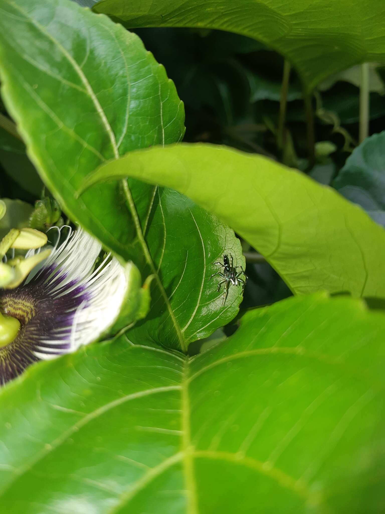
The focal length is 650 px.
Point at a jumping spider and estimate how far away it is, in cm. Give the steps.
Location: (229, 276)
Endpoints: (223, 305), (230, 254)
Span in the image = sqrt((230 - 223)^2 + (305 - 254)^2) = 51 px
Real span: about 1.1 cm
Distance from the camera = focal length * real span / span in the image = 650 * 1.1 / 51 = 14.0 cm
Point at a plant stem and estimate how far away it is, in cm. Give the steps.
Location: (283, 104)
Endpoints: (280, 148), (287, 61)
Span in the image = sqrt((287 - 280)^2 + (148 - 61)^2) = 87 px
Real span: about 2.8 cm
Distance from the camera = focal length * real span / span in the image = 650 * 2.8 / 87 = 20.9 cm
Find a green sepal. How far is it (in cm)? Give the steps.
Location: (132, 301)
Endpoints: (115, 334), (138, 270)
Span in the image = sqrt((138 - 115)^2 + (334 - 270)^2) = 68 px
Real span: about 1.2 cm
Distance from the camera = focal length * real span / span in the image = 650 * 1.2 / 68 = 11.5 cm
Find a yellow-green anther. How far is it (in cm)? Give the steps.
Location: (26, 268)
Endpoints: (4, 288), (47, 249)
Span in the image = sqrt((47 - 4)^2 + (288 - 249)^2) = 58 px
Real span: about 1.2 cm
Distance from the camera = focal length * real span / span in the image = 650 * 1.2 / 58 = 13.4 cm
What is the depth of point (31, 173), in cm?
18.8
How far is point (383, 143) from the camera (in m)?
0.17
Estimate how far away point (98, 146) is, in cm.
12.0
